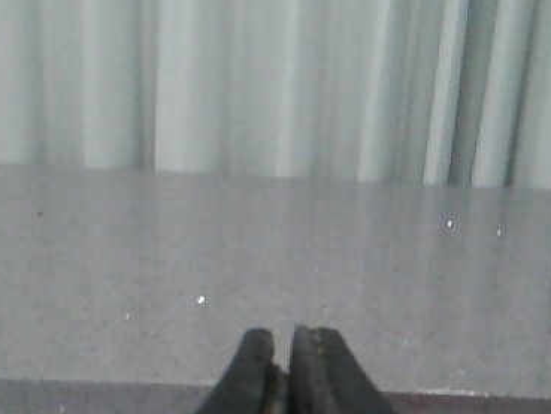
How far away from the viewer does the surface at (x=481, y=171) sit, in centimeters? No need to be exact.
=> Along the camera's viewing axis, the surface at (x=481, y=171) is 119 centimeters out.
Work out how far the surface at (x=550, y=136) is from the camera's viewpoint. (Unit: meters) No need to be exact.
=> The distance between the lens and the surface at (x=550, y=136) is 1.17 meters.
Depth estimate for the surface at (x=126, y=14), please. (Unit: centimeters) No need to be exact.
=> In this image, the depth of the surface at (x=126, y=14) is roughly 114 centimeters.
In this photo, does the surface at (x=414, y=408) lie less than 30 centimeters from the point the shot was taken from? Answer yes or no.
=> No
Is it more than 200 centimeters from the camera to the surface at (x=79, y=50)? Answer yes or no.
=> No
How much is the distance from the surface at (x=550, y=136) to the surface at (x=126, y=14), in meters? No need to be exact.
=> A string stretched from the surface at (x=550, y=136) to the surface at (x=126, y=14) would measure 0.70 meters.
